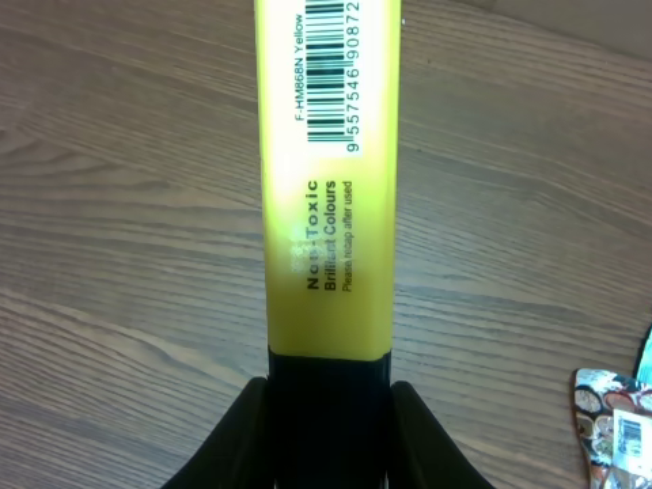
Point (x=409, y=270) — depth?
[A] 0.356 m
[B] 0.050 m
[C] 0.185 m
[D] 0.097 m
A
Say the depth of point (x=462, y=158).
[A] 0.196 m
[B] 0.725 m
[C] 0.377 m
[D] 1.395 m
C
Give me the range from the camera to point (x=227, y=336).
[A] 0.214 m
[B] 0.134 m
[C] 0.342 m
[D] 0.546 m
C
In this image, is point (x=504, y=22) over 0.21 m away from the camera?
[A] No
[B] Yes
B
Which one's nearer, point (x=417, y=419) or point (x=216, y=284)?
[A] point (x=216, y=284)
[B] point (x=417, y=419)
B
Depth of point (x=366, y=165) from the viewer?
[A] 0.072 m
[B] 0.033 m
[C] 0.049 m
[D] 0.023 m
A
